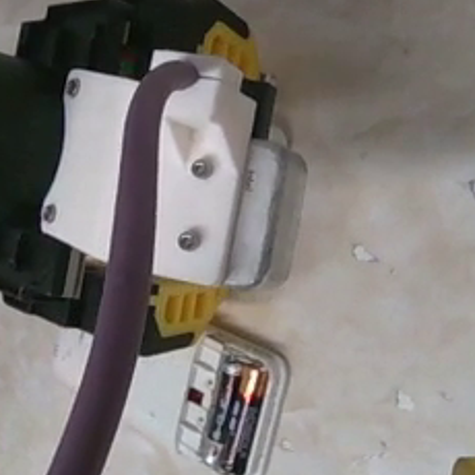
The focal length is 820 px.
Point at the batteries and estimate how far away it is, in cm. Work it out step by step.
Position in the image: (240, 412)
Edge pixels: (222, 469), (248, 361)
Apparent size = √((248 - 222)² + (469 - 361)²) = 111 px
True size ≈ 4.5 cm
Distance = focal length · true size / apparent size = 820 · 4.5 / 111 = 33.2 cm
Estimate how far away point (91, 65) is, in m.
0.260
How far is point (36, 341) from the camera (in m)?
0.432
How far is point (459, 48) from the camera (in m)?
0.284
